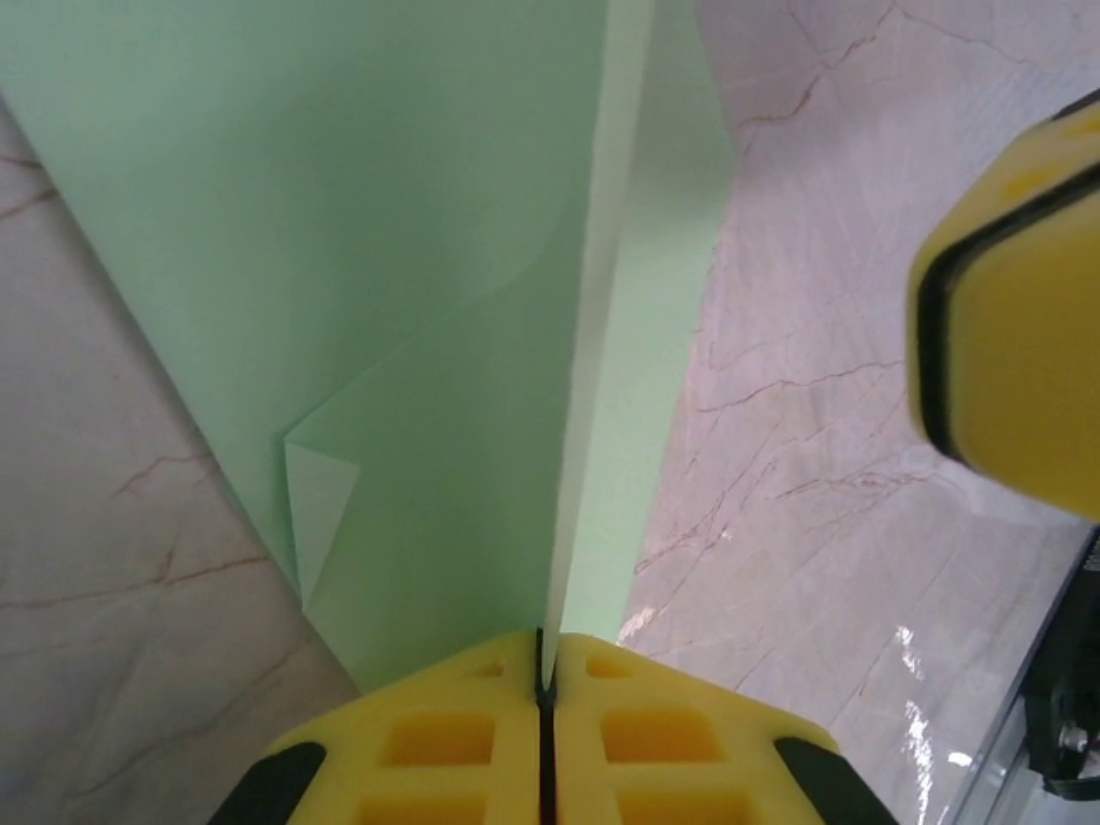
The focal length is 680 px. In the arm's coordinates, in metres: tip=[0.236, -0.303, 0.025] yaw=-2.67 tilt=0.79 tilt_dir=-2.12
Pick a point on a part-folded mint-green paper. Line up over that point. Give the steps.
Part-folded mint-green paper: pixel (353, 210)
Spot straight below the gripper: (510, 651)
Gap right in the image ≈ -0.024 m
Gap up in the image ≈ 0.061 m
Image right, in the arm's axes = (cos(yaw), sin(yaw)) = (cos(-2.67), sin(-2.67)) = (-0.891, -0.454)
Image up, in the arm's axes = (-sin(yaw), cos(yaw)) = (0.454, -0.891)
Move = gap right * image right + gap up * image up = -0.024 * (-0.891, -0.454) + 0.061 * (0.454, -0.891) = (0.049, -0.043) m
New position = tip + move = (0.236, -0.303) + (0.049, -0.043) = (0.285, -0.346) m
Distance to move = sqrt(0.049^2 + (-0.043)^2) = 0.065 m
Lined up before moving (within 0.02 m)? 0.065 >= 0.02, so no
